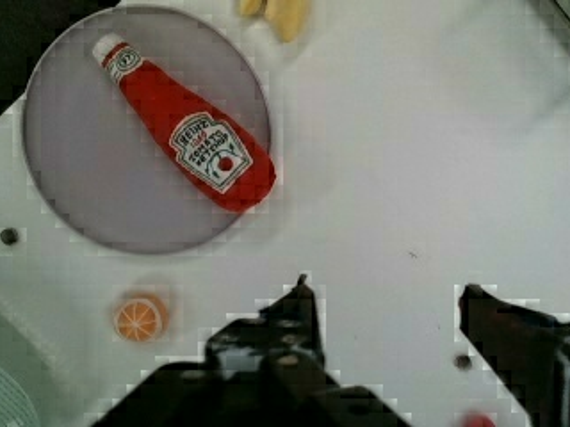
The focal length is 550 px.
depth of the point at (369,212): 57.5 cm
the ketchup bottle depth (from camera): 50.7 cm
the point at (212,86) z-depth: 57.1 cm
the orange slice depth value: 54.8 cm
